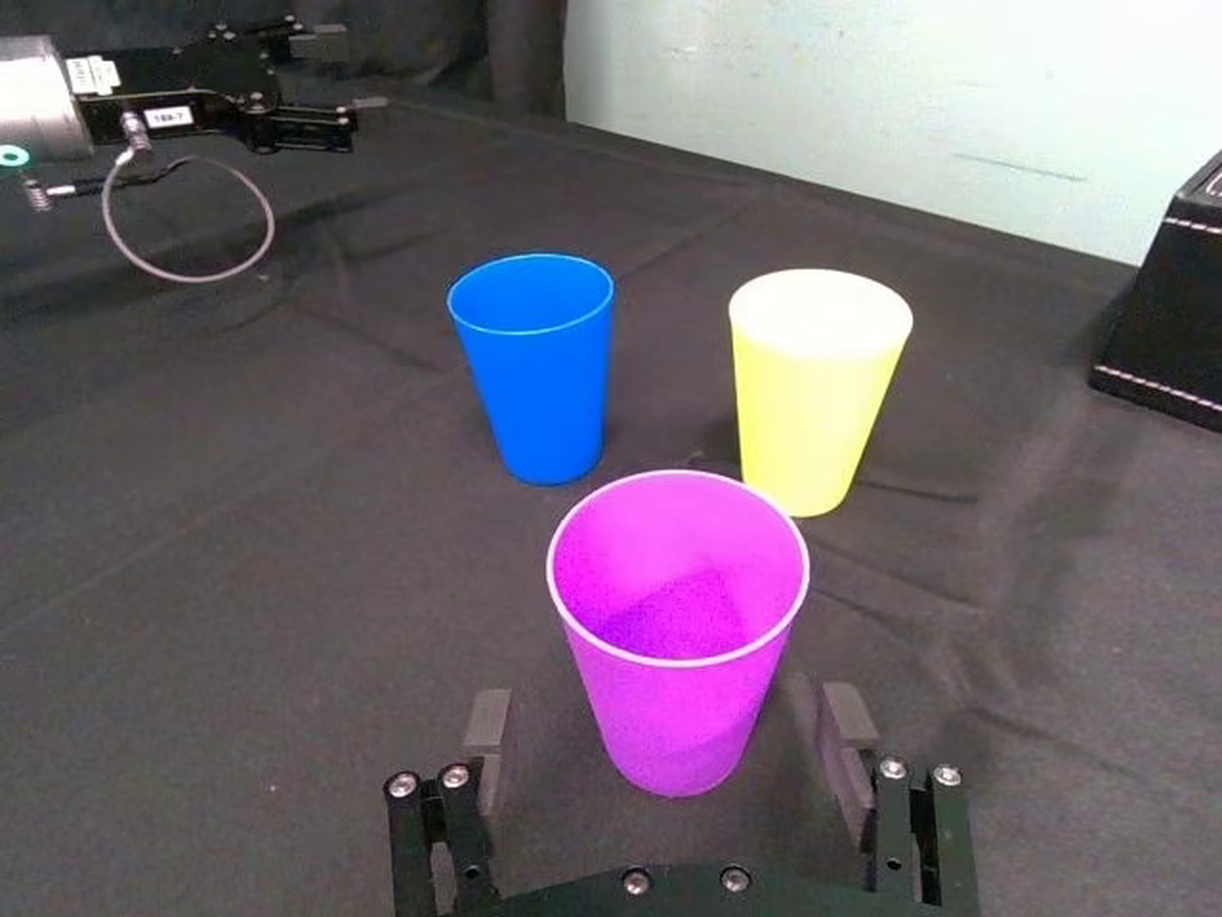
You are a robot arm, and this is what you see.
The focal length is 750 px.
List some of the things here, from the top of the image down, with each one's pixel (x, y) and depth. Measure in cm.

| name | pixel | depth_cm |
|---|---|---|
| blue plastic cup | [533, 329] | 32.4 |
| black leather box | [1161, 350] | 33.6 |
| yellow cup | [856, 392] | 25.6 |
| purple plastic cup | [678, 595] | 23.0 |

